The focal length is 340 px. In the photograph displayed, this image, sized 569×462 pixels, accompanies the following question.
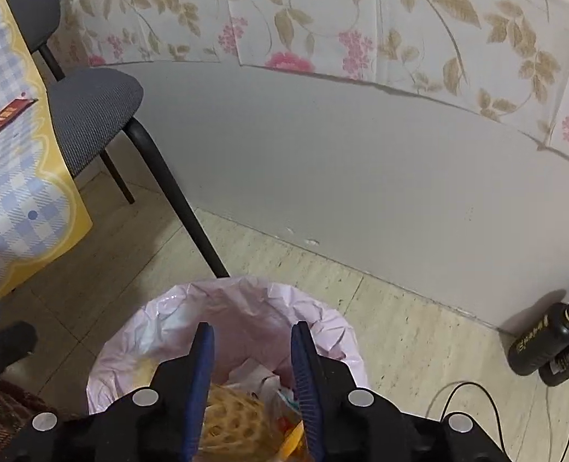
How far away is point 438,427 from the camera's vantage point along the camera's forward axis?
6.9 cm

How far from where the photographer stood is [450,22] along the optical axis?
292 mm

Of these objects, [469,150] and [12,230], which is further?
[469,150]

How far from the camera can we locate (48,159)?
25.2cm

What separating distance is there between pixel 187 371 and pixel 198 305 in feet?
0.96

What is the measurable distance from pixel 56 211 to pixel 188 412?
278 mm

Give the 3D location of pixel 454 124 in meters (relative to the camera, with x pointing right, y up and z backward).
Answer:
(0.220, 0.138, -0.379)

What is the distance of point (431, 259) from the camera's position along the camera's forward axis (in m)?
0.56

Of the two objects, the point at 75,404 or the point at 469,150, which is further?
the point at 75,404

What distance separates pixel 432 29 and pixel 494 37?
0.07m

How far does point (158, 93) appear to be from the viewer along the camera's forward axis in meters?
0.62

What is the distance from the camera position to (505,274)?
0.48 m

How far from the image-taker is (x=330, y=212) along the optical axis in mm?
621

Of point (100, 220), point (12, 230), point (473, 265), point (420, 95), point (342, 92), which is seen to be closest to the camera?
point (12, 230)

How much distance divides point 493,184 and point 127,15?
26.78 inches

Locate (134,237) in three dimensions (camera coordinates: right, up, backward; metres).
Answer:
(-0.387, -0.015, -0.810)

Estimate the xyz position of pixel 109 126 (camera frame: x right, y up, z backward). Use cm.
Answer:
(-17.1, 10.7, -29.1)

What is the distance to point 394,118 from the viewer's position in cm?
42.3

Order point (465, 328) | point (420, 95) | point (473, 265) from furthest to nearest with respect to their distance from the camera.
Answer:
1. point (465, 328)
2. point (473, 265)
3. point (420, 95)

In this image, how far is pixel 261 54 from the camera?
1.472 feet

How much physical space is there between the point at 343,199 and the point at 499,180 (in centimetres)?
27.1

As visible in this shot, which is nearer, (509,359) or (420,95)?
(420,95)

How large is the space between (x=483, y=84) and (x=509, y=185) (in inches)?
5.72
